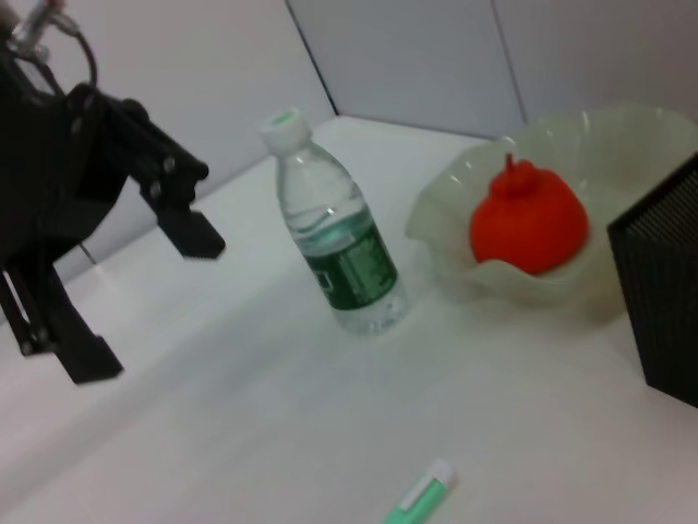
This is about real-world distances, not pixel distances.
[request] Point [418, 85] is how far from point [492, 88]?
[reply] Looks like 12.6 cm.
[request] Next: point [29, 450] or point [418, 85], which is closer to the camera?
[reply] The nearer one is point [29, 450].
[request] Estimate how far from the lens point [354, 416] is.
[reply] Close to 43.7 cm.
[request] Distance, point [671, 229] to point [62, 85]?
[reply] I'd say 71.0 cm.
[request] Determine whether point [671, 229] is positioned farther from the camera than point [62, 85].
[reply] no
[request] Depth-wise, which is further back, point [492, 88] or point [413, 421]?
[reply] Point [492, 88], by depth.
